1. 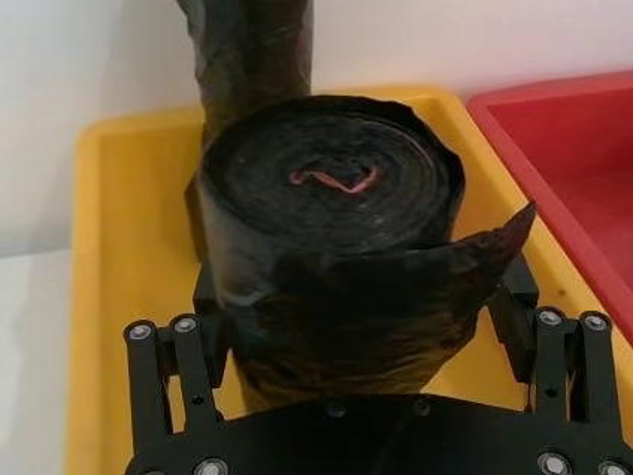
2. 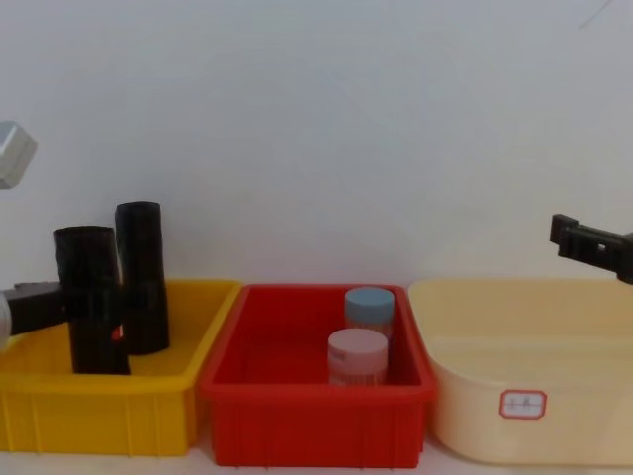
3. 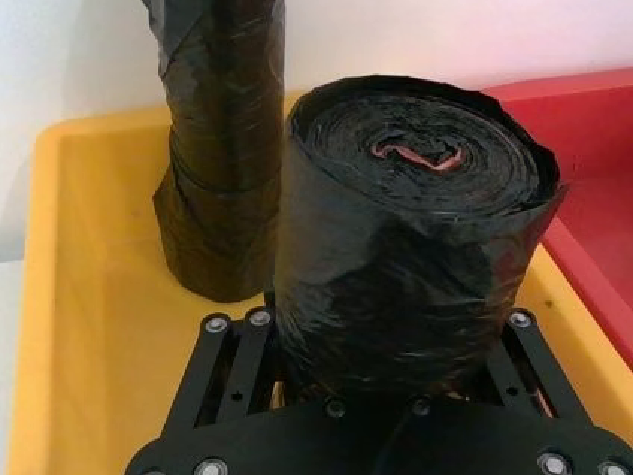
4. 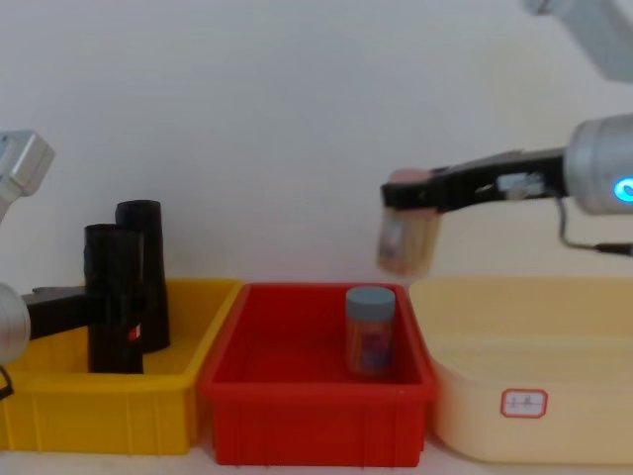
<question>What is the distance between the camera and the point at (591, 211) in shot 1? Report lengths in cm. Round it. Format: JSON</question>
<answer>{"value_cm": 35}</answer>
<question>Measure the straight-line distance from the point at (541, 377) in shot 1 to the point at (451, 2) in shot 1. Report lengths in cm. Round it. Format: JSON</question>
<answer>{"value_cm": 21}</answer>
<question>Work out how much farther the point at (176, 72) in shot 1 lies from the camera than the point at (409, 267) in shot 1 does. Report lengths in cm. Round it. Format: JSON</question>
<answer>{"value_cm": 17}</answer>
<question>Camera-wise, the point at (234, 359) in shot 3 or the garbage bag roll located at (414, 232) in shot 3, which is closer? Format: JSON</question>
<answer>{"value": "garbage bag roll located at (414, 232) in shot 3"}</answer>
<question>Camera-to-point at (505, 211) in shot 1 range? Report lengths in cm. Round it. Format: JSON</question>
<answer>{"value_cm": 26}</answer>
